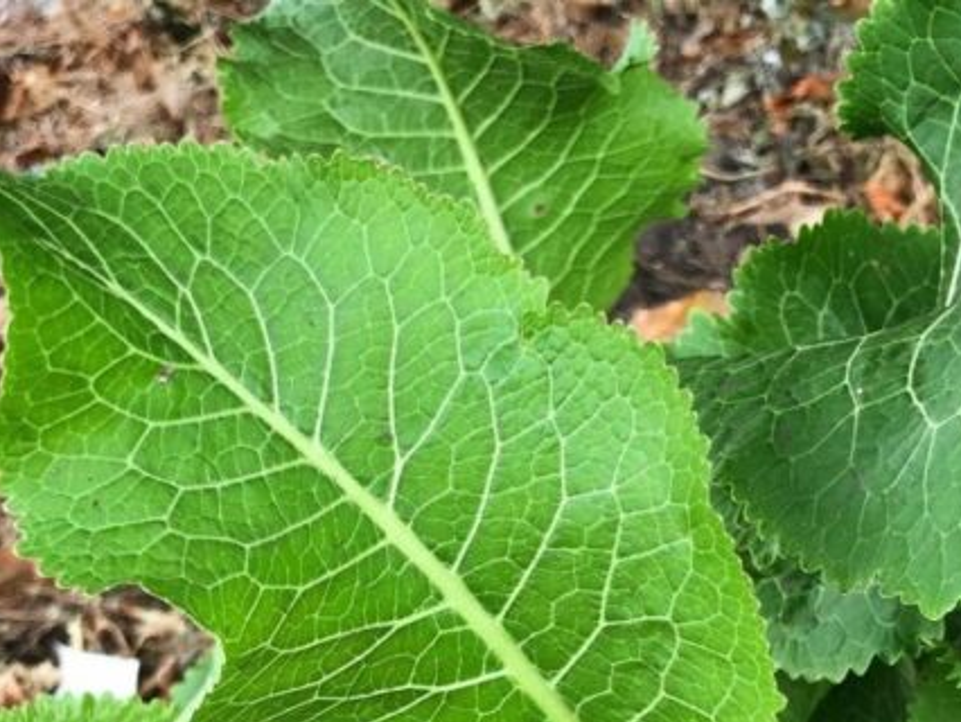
What's the z-distance of point (x=109, y=39) from the camera? (in mm) Digits only.
1088
From this vantage point, how far off is the dry fallen leaf seen at (x=675, y=314)? (in mm) Digits only.
901
I'd like the distance from the camera to the small white tag. (in mm) Digits only.
890
Point (x=400, y=341) from the small white tag seen at (x=95, y=673), distance? (in mm) Digits only.
373
What depth would a depth sensor at the camera report for point (x=341, y=668)? (in mm) Digits only.
567
From the camera's point of view, is point (x=400, y=341) more than 700mm away?
no
